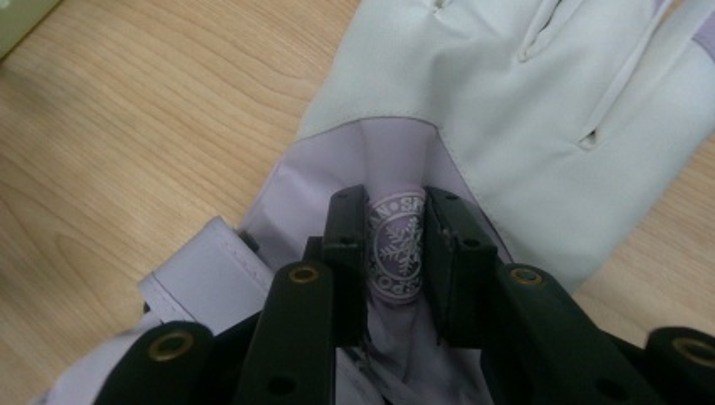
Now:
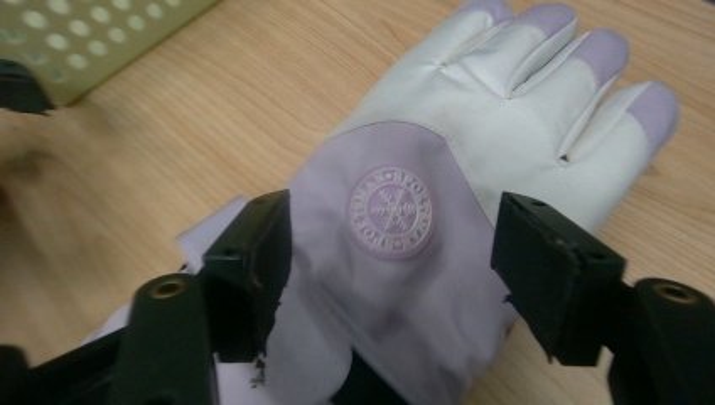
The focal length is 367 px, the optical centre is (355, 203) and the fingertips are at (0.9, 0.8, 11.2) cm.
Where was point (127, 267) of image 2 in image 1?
[99, 267]
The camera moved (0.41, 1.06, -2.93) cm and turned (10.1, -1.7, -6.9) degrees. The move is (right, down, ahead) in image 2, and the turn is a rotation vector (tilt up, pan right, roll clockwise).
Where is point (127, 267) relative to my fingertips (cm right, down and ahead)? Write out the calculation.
In image 1: (99, 267)
Lens distortion: small
Corrected for the turn = (99, 267) rotated by (-10.1, 1.7, 6.9) degrees = (95, 302)
Disparity in y = 302 − 267 = 35 px
Pixels from centre = 302 − 203 = 99 px
Depth = (focal length × move down − pixels from centre × move ahead) / disparity = (367 × 1.06 − 99 × (-2.93)) / 35 = (389.02 − (-290.07)) / 35 = 679.09 / 35 = 19.4 cm
Right of the camera = (x − centre x) × depth / focal length = (127 − 355) × 19.4 / 367 = -12.1 cm
Down from the camera = (y − centre y) × depth / focal length = (267 − 203) × 19.4 / 367 = 3.4 cm
From the fingertips = (right, down, depth) − fingertips = (-12.1, 3.4, 19.4) − (0.9, 0.8, 11.2) = (-13.0, 2.6, 8.2) cm
Between the fingers? no
